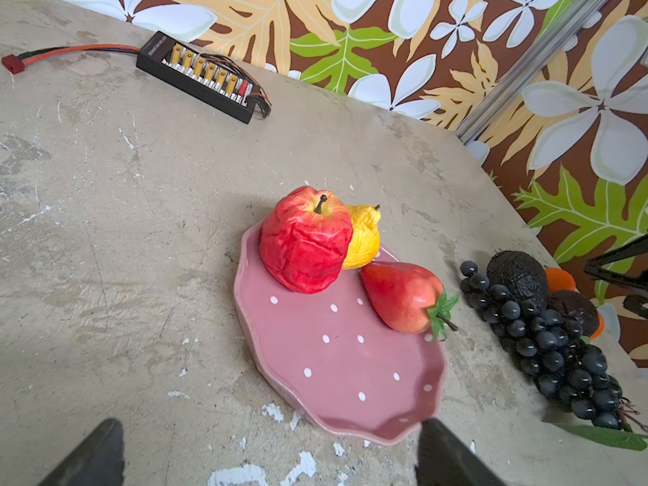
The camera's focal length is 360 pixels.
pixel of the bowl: (338, 365)
